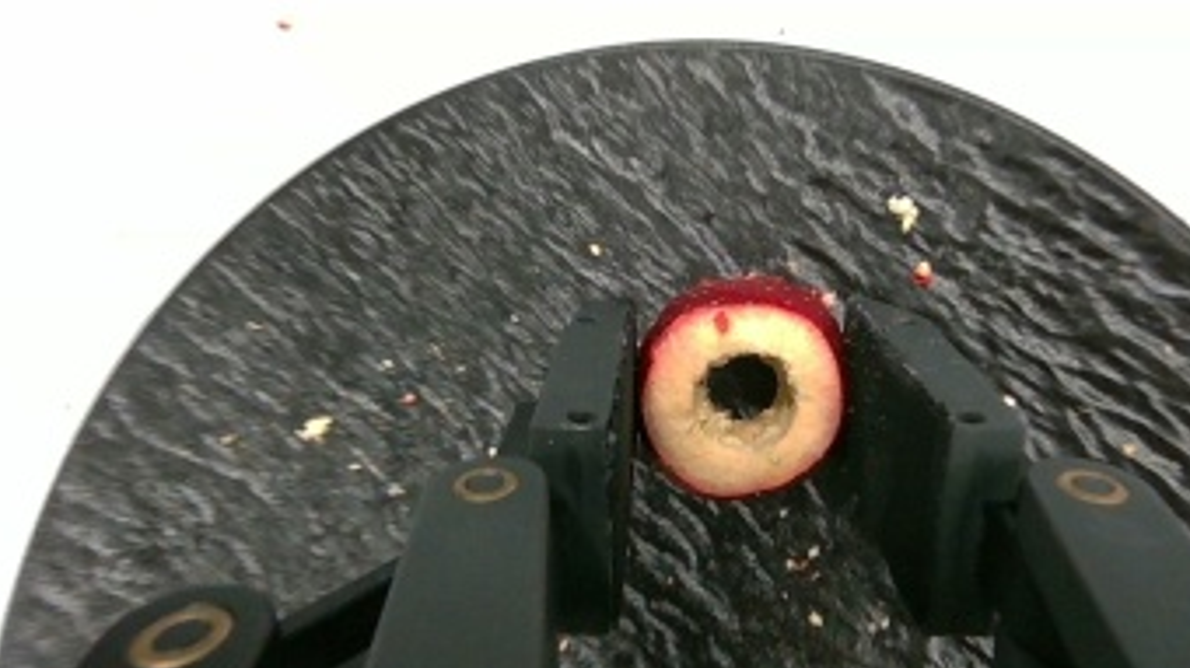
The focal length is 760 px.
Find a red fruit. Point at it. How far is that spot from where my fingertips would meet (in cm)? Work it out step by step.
Where the fingertips would meet: at (734, 348), depth ≈ 11.2 cm
Red fruit: at (722, 428), depth ≈ 8.7 cm
Ahead = object depth − fingertip depth = 8.7 − 11.2 = -2.5 cm
Right of the fingertips ≈ -0.3 cm
Down from the fingertips ≈ 0.8 cm
Total distance = √(ahead² + right² + down²) = √((-2.5)² + (-0.3)² + 0.8²) = 2.6 cm
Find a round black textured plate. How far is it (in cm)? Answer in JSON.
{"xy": [628, 173], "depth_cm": 12.8}
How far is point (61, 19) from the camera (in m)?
0.170
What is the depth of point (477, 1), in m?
0.158
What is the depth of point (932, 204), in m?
0.120
